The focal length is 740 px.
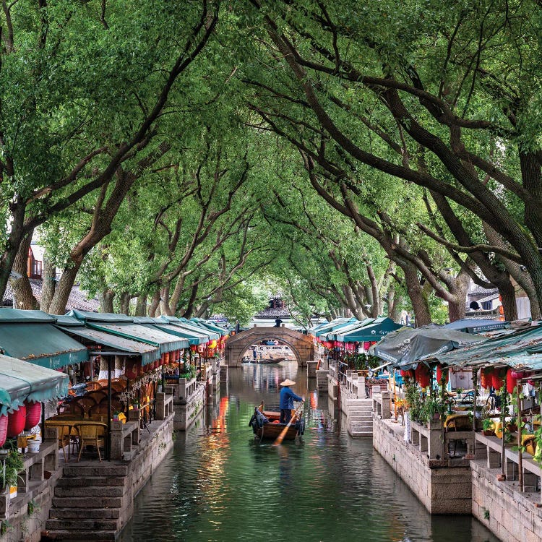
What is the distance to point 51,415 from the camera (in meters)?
15.9

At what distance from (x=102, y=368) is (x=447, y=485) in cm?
1128

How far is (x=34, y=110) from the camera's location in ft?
41.3

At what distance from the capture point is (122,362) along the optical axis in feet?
67.8

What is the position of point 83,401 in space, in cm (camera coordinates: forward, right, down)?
(1547, -393, 273)

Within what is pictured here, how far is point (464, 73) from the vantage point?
44.7 feet

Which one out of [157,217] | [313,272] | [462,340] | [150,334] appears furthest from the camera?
[313,272]

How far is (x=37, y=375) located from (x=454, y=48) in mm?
9105

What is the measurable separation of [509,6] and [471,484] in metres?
8.15

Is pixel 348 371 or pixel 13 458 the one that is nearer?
pixel 13 458

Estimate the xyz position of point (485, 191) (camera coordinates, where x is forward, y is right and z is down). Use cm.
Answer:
(1112, 324, -119)

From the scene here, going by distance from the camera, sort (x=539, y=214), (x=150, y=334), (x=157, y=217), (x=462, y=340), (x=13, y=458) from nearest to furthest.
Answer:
(x=13, y=458) → (x=539, y=214) → (x=462, y=340) → (x=150, y=334) → (x=157, y=217)

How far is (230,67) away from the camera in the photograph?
15648mm

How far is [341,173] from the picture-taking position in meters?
15.9

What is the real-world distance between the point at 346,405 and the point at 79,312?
15.3 meters

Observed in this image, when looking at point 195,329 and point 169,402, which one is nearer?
point 169,402

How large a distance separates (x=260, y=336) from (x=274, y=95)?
1864 inches

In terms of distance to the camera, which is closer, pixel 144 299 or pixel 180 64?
pixel 180 64

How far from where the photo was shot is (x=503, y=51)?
13312 millimetres

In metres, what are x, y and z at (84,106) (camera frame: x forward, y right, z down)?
(13.72, -3.46, -3.06)

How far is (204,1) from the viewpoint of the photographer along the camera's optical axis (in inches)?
440

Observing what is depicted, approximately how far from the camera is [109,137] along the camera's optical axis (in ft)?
49.7

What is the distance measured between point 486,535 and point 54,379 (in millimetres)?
7543
